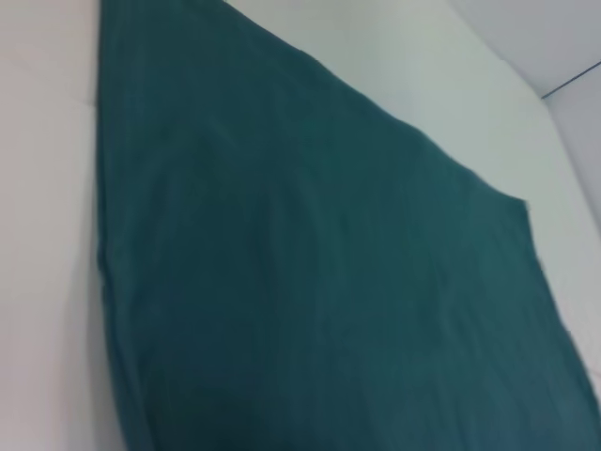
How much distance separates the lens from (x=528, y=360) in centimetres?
49.2

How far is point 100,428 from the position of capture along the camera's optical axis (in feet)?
0.70

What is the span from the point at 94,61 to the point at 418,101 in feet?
1.26

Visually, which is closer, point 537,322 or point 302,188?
point 302,188

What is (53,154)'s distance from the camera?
0.25 metres

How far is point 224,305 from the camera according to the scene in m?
0.28

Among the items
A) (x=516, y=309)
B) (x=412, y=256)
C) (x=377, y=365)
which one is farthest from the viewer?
(x=516, y=309)

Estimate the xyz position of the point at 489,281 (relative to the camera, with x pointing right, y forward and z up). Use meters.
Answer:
(0.174, 0.513, -0.047)

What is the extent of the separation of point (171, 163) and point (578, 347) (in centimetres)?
49.7

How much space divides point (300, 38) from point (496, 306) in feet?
0.93

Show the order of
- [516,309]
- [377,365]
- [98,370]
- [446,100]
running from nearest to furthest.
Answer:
[98,370] < [377,365] < [516,309] < [446,100]

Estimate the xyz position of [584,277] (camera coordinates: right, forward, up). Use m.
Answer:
(0.367, 0.731, -0.061)

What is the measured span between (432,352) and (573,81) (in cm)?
80.5

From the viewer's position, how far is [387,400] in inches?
13.15

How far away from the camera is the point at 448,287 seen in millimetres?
453

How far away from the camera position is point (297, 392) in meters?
0.28

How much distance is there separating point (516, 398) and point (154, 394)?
319 mm

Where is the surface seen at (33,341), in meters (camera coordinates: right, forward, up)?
(-0.095, 0.210, -0.041)

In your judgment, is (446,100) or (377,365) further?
(446,100)

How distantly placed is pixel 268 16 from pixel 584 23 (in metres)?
0.69

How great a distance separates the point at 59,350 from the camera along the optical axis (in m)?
0.21

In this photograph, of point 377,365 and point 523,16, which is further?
point 523,16

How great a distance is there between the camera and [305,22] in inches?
19.42
